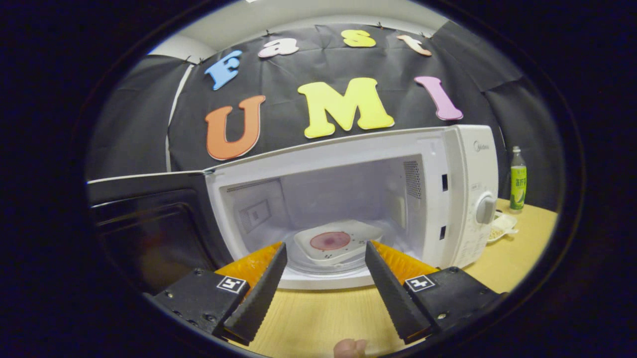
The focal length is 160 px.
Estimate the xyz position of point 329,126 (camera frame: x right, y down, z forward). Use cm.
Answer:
(3.4, -23.3, 54.4)

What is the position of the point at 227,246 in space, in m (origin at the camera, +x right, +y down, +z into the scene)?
(-0.146, 0.114, 0.201)

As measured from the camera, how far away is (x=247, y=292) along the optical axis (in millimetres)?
62

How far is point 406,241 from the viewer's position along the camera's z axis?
0.792ft

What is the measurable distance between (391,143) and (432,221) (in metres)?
0.126

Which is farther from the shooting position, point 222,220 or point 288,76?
point 288,76

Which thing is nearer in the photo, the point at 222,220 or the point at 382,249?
the point at 382,249

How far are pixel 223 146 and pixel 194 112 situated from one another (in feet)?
1.067

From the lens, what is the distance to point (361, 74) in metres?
0.531

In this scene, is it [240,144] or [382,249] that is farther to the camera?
[240,144]

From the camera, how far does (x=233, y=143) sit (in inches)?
21.87

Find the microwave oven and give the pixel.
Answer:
(348, 199)

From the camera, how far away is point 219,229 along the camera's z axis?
19.9cm

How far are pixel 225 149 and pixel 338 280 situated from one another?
0.634 m

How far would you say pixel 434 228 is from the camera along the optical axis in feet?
0.535

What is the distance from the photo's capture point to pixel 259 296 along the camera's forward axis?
2.46 inches

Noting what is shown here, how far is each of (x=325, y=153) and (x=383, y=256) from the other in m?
0.130

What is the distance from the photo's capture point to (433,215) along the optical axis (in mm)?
163

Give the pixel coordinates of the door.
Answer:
(149, 219)
